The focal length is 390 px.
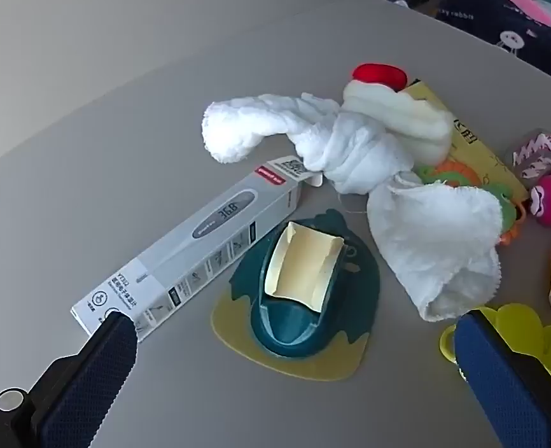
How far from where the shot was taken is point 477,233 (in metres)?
0.181

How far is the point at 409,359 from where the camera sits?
0.596 feet

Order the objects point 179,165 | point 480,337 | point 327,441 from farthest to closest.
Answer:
point 179,165, point 327,441, point 480,337

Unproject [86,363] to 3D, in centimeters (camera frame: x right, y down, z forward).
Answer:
(-4.5, 3.3, 8.1)

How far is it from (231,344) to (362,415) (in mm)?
73

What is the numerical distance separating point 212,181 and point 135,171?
0.057 metres

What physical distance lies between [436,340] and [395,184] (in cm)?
8.9

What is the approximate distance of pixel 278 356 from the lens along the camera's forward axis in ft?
0.603

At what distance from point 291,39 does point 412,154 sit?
0.736 ft

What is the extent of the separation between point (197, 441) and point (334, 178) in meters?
0.162

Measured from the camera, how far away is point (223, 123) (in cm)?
22.2

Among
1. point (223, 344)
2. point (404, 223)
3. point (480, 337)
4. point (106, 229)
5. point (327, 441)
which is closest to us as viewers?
point (480, 337)

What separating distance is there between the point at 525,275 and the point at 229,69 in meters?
0.303

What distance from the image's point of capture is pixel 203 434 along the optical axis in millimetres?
160

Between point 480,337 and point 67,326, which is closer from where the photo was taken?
point 480,337

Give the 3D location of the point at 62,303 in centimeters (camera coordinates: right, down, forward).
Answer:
(-12.2, 4.6, 19.9)

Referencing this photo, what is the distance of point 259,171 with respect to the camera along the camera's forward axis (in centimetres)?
22.6

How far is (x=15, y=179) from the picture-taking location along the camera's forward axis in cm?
25.9

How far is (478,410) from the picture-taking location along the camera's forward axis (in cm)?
16.2

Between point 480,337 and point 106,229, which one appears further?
point 106,229

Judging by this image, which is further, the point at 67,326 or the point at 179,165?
the point at 179,165

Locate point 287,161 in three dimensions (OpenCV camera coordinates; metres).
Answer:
(0.007, -0.038, 0.239)

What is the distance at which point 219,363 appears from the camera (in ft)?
0.597
